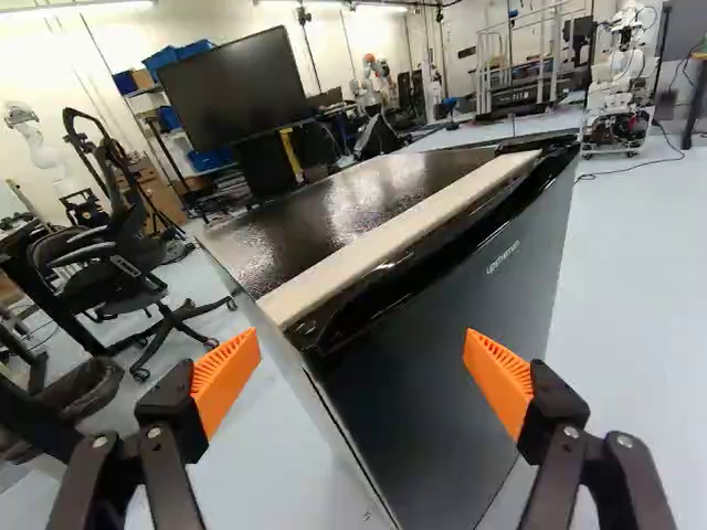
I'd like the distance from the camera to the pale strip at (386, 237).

10.0 inches.

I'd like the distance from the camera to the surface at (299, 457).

34.8 inches.

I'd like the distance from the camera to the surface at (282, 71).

120.7 inches.

